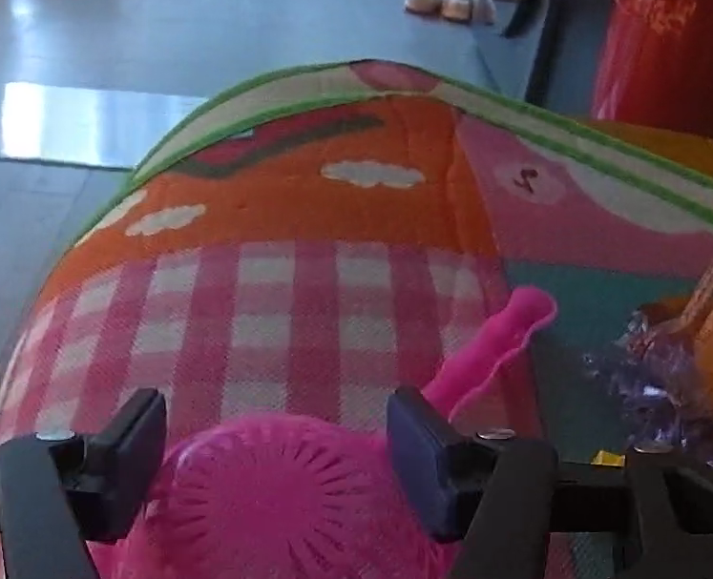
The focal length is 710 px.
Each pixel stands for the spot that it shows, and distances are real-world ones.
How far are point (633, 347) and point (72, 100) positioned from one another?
141.8 centimetres

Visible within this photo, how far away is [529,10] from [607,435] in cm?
135.5

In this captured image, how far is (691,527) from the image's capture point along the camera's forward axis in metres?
0.086

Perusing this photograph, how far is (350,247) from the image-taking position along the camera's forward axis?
0.793ft

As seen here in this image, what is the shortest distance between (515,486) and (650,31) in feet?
2.674

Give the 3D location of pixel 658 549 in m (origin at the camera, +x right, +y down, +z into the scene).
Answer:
(0.034, 0.029, 0.072)

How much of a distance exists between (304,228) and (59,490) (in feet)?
0.568

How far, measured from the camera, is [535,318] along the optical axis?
0.733 ft

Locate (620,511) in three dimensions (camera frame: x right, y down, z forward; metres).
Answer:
(0.037, 0.031, 0.092)

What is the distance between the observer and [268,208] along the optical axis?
0.257m

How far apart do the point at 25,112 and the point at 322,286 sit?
1.340 m

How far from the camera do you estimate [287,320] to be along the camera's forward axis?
0.702ft

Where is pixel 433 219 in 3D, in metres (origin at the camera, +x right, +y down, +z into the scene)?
(0.028, -0.025, 0.262)

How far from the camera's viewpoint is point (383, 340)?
0.212m

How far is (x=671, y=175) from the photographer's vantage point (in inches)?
12.91

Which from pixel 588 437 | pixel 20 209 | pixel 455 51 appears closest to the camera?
pixel 588 437

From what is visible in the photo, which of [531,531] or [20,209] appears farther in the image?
[20,209]

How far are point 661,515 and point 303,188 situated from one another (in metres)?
0.207

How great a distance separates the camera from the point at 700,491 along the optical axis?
87 millimetres

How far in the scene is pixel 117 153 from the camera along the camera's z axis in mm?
1261

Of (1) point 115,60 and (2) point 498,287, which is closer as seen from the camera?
(2) point 498,287

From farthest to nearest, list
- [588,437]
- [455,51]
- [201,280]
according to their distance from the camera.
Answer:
[455,51], [201,280], [588,437]

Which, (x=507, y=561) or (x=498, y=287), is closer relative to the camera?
(x=507, y=561)
